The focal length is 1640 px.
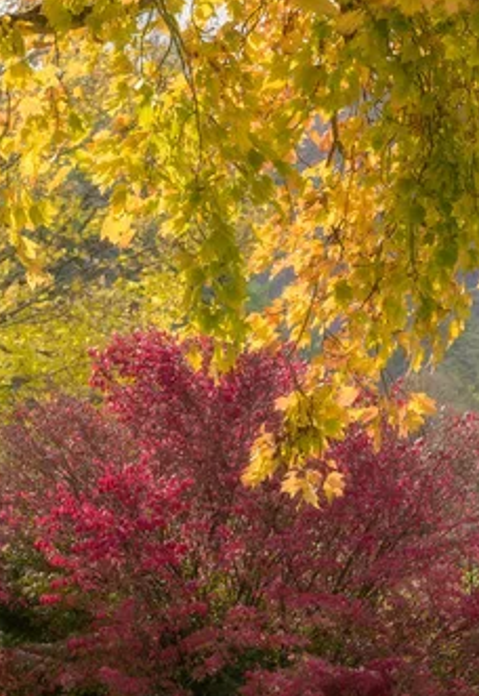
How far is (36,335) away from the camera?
770 inches

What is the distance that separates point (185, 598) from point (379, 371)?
3333 mm

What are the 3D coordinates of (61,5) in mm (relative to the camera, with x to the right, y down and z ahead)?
(-648, -1250, 5985)

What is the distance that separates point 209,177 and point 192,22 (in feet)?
2.94

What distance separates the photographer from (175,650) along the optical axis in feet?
33.4

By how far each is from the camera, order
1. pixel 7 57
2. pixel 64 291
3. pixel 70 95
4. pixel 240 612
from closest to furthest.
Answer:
1. pixel 7 57
2. pixel 70 95
3. pixel 240 612
4. pixel 64 291

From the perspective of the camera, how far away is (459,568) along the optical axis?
11123mm

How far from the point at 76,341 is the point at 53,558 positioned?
32.4 feet

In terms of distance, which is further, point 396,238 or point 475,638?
point 475,638

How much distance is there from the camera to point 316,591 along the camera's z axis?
10.6 metres

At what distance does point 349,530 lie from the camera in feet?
35.8

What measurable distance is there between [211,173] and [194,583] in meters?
3.97

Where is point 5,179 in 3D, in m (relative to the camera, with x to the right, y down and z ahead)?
(-1.04, -0.75, 7.32)

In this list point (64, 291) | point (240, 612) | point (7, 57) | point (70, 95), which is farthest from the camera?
point (64, 291)

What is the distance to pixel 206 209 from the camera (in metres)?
6.92

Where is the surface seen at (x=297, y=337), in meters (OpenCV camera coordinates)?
(0.27, -0.05, 7.67)

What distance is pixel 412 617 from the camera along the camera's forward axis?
1101 cm

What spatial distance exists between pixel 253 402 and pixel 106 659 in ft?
6.51

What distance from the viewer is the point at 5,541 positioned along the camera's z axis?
35.9 feet

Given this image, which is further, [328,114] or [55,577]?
[55,577]

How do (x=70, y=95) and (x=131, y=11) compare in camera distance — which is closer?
(x=131, y=11)

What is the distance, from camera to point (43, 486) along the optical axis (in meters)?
11.3

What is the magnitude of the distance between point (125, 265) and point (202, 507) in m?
12.5
